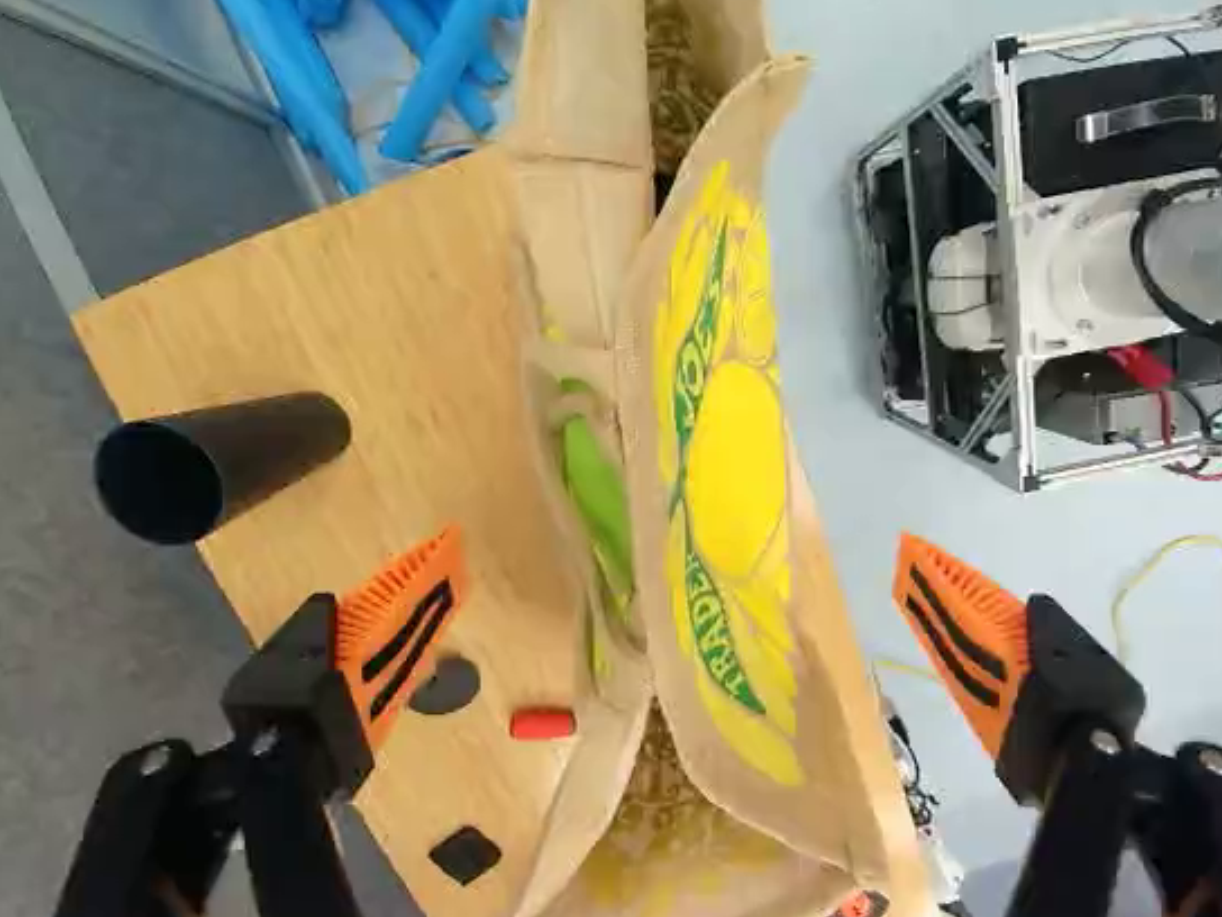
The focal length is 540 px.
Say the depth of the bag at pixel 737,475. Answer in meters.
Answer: 0.415 m
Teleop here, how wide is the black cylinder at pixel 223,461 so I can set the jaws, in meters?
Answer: 0.080 m
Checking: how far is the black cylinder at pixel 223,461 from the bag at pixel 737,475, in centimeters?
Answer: 35.3 cm
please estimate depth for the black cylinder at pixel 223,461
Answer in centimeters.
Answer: 35.3 cm
